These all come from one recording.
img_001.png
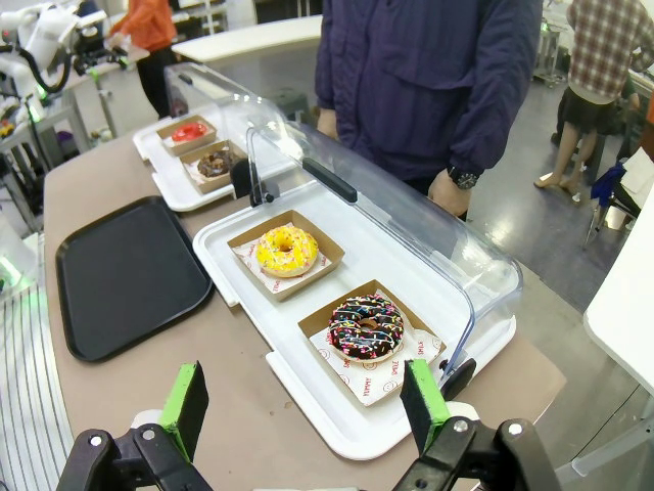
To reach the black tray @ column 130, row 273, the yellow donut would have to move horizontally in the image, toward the left.
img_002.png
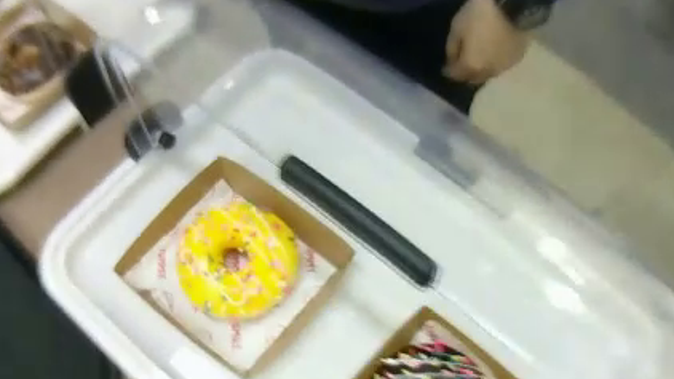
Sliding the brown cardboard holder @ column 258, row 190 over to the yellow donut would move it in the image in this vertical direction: down.
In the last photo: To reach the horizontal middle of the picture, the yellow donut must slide right.
